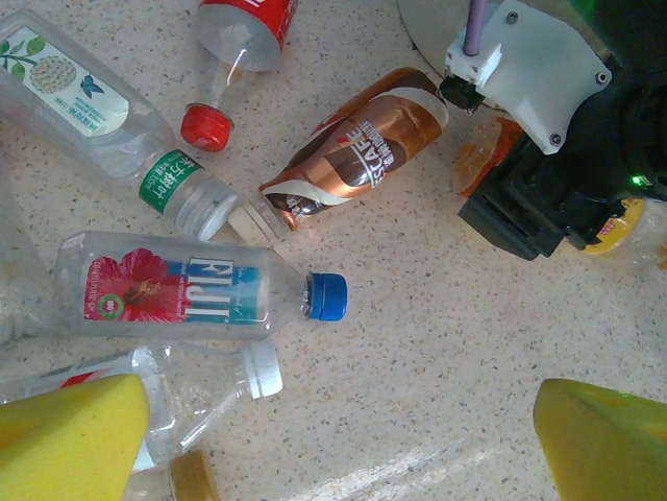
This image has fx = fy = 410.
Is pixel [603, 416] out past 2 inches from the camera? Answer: yes
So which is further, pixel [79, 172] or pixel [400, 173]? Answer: pixel [400, 173]
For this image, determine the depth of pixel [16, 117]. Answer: 9.2 inches
